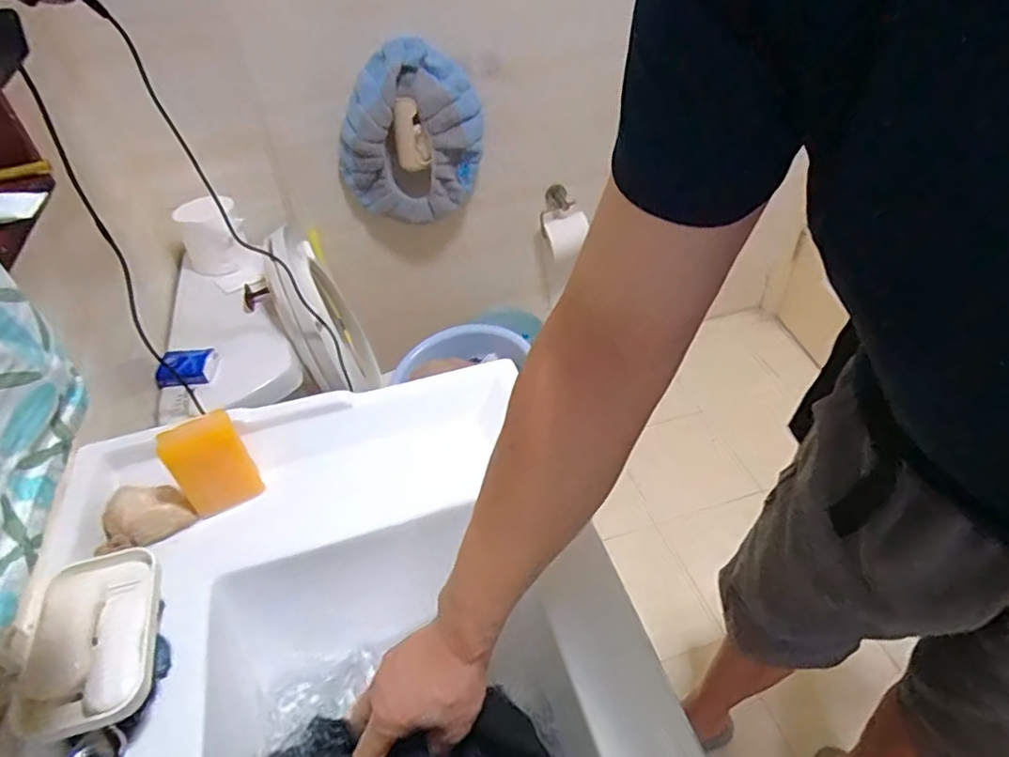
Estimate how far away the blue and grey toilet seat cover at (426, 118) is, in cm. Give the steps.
Endpoints: (411, 36), (411, 223)
True size ≈ 40.7 cm
Apparent size = 223 − 36 = 187 px
Focal length ≈ 600 px
Depth = focal length × true size ÷ apparent size = 600 × 40.7 ÷ 187 = 130.6 cm
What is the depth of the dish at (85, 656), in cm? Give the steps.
Endpoints: (85, 560), (85, 733)
True size ≈ 13.1 cm
Apparent size = 733 − 560 = 173 px
Depth = focal length × true size ÷ apparent size = 600 × 13.1 ÷ 173 = 45.4 cm
